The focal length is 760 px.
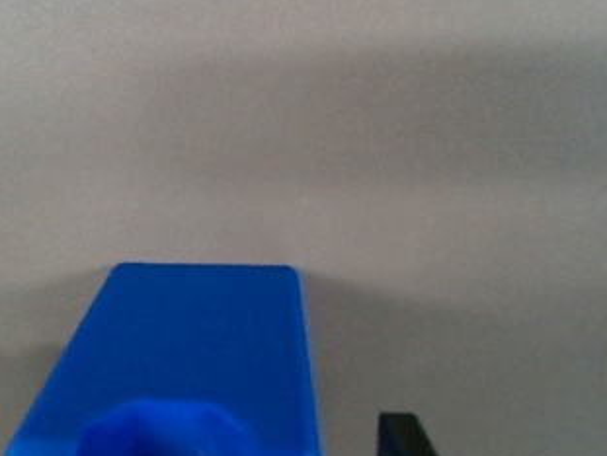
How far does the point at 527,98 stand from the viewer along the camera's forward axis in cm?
17.4

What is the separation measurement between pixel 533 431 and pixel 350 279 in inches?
2.42

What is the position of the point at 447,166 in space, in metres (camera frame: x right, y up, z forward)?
(0.033, 0.015, 0.178)

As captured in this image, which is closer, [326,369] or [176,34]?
[176,34]

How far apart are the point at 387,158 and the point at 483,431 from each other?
74 mm

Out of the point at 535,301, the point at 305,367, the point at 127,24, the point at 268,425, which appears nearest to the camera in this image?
the point at 268,425

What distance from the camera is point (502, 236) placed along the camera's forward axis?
183mm

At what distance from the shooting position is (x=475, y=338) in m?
0.19

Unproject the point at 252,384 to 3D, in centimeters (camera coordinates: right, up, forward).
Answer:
(-0.9, -2.6, 12.6)

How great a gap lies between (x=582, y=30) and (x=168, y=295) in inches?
4.27

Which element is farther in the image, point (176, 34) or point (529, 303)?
point (529, 303)

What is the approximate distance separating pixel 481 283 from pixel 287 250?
0.154ft

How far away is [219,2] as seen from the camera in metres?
0.16

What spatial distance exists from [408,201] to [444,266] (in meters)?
0.02

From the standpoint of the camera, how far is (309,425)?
118mm

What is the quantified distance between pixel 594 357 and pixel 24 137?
147 millimetres

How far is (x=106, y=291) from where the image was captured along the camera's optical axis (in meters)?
0.16

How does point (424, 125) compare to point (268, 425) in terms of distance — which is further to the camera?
point (424, 125)

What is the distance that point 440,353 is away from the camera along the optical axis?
19.1 cm

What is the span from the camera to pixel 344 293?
0.18 m

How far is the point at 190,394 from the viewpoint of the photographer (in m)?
0.12

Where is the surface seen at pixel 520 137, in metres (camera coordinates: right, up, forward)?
(0.049, 0.021, 0.177)

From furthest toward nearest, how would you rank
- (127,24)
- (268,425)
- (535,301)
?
(535,301), (127,24), (268,425)
